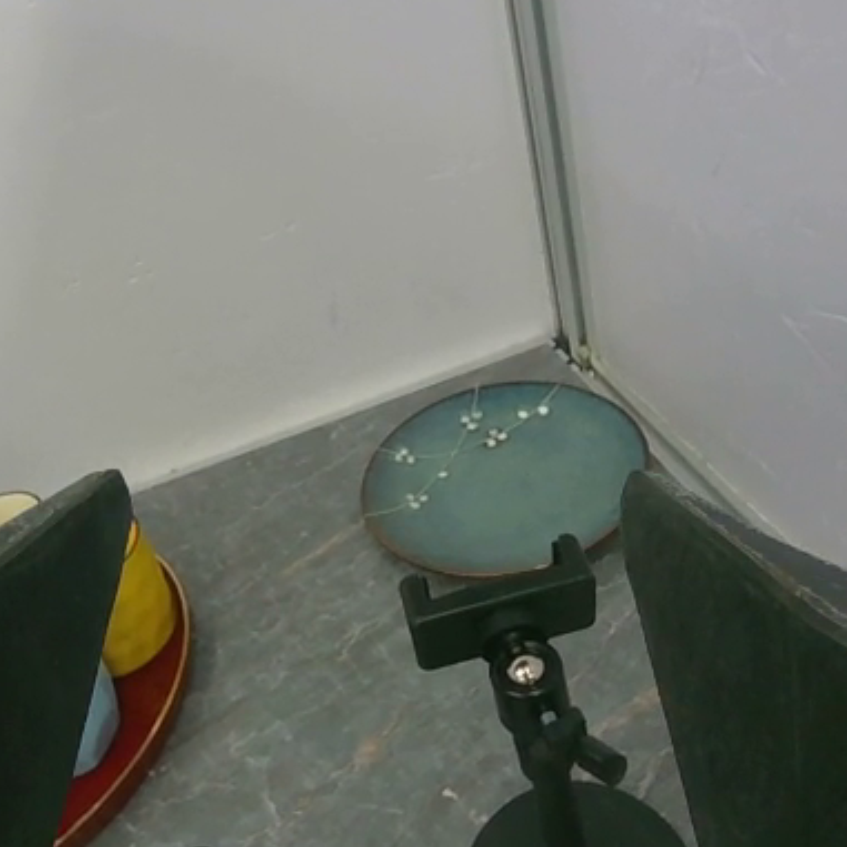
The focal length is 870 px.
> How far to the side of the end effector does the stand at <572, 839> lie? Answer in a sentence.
Measured sideways from the fingers, the position of the stand is 3.3 inches to the right.
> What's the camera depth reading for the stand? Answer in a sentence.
The estimated depth of the stand from the camera is 14.5 inches.
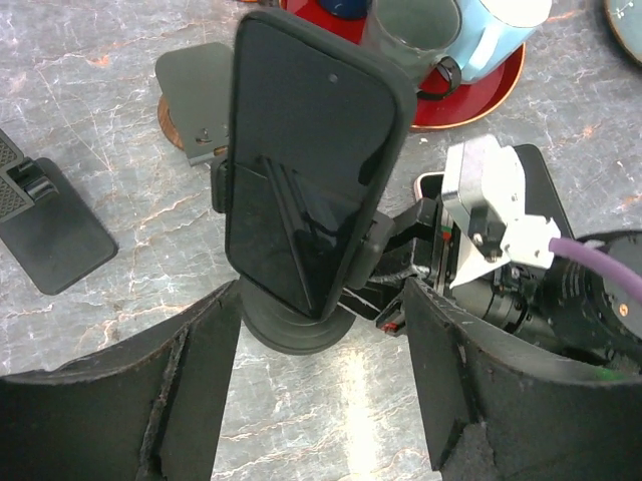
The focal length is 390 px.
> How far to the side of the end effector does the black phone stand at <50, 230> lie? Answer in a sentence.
Measured sideways from the fingers, the position of the black phone stand at <50, 230> is 9.5 inches to the left.
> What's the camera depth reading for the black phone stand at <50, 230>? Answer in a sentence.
The estimated depth of the black phone stand at <50, 230> from the camera is 13.5 inches.
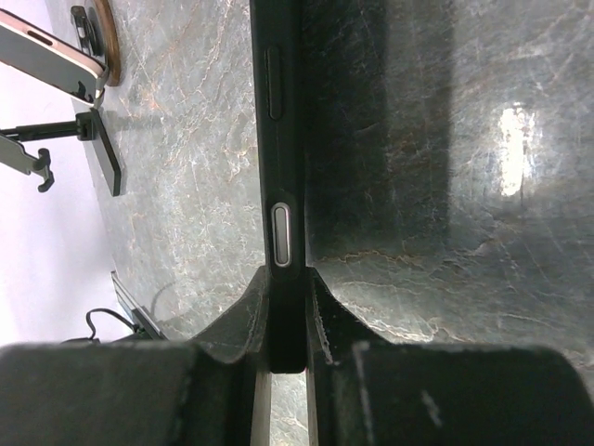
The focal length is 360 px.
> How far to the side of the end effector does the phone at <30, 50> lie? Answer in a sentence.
Measured sideways from the fingers, the position of the phone at <30, 50> is 9.4 inches to the left.
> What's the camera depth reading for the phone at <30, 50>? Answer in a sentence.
The estimated depth of the phone at <30, 50> from the camera is 13.0 inches.
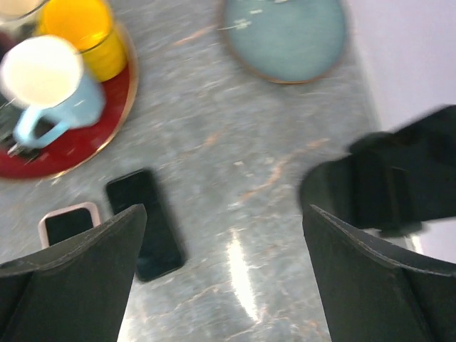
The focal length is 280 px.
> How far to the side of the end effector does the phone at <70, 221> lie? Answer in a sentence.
Measured sideways from the fingers, the position of the phone at <70, 221> is 8.4 inches to the left.
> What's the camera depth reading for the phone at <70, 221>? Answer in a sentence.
The estimated depth of the phone at <70, 221> from the camera is 15.0 inches.
